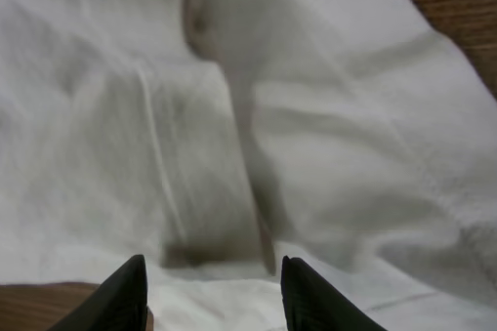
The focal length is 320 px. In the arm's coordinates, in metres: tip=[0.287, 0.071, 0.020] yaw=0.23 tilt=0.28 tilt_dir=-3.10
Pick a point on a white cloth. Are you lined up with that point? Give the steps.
White cloth: pixel (418, 215)
Spot straight below the gripper: (243, 217)
Gap right in the image: about 0.056 m
Gap up in the image: about 0.014 m
Image right, in the arm's axes = (cos(yaw), sin(yaw)) = (cos(0.23), sin(0.23)) = (0.974, 0.228)
Image up, in the arm's axes = (-sin(yaw), cos(yaw)) = (-0.228, 0.974)
Move = gap right * image right + gap up * image up = 0.056 * (0.974, 0.228) + 0.014 * (-0.228, 0.974) = (0.051, 0.026) m
Target = tip + move = (0.287, 0.071) + (0.051, 0.026) = (0.338, 0.097) m
Length of the move = sqrt(0.051^2 + 0.026^2) = 0.057 m
Lined up (within 0.02 m)? 0.057 >= 0.02, so no
